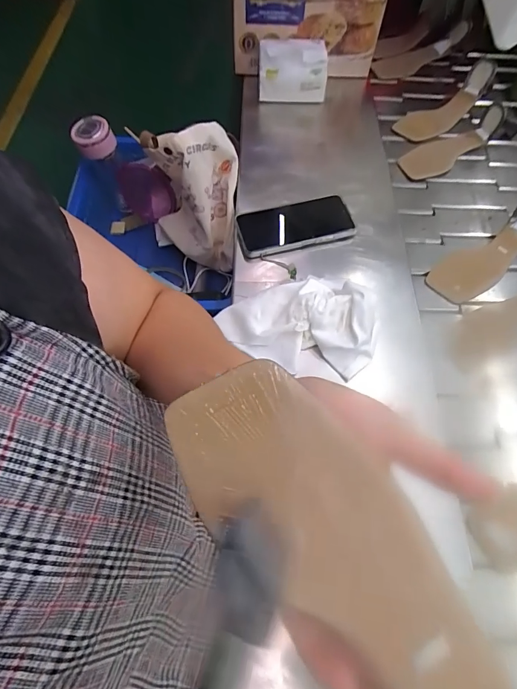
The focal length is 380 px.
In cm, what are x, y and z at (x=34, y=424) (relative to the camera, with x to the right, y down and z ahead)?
(-10.6, 3.8, 18.2)

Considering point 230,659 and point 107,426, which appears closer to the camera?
point 230,659

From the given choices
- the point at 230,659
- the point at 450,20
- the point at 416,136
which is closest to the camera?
the point at 230,659

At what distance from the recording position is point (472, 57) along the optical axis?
909 millimetres

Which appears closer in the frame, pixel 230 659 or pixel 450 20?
pixel 230 659

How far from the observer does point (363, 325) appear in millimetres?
449

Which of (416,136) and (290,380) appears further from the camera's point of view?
(416,136)

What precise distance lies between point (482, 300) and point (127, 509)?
1.846 feet

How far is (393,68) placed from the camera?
879mm

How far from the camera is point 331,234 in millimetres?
554

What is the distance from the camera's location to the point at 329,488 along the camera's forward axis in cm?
17.2

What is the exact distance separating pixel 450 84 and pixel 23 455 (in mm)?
1065

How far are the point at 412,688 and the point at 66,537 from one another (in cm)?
15.8

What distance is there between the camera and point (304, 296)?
45.5cm

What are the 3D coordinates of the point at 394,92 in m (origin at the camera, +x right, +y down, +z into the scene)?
(0.295, -0.549, 0.834)

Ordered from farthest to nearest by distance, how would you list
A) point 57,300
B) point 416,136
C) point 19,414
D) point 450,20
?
point 450,20
point 416,136
point 57,300
point 19,414

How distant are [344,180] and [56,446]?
0.592 meters

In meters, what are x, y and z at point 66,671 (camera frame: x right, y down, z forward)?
(-0.087, 0.148, 0.174)

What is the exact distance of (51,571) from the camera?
6.74 inches

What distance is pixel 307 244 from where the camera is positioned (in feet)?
1.812

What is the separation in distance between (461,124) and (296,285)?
619mm

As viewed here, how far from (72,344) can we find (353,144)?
0.703m

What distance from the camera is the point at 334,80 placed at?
2.502 feet
